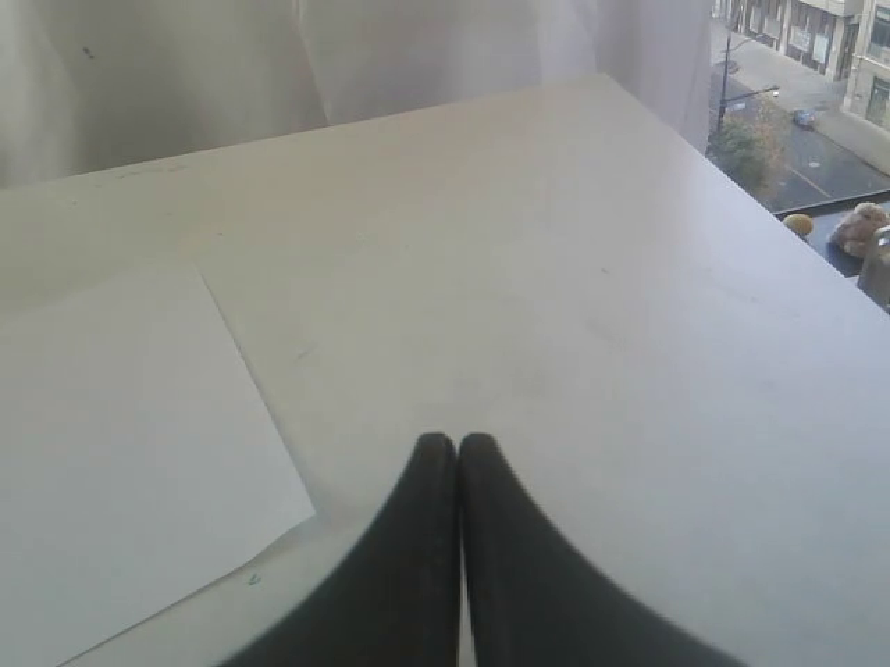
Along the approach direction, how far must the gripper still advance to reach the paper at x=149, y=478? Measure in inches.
Roughly 7.3in.
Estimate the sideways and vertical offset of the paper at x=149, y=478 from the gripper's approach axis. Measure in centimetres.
Move 14.2cm left and 12.3cm down.
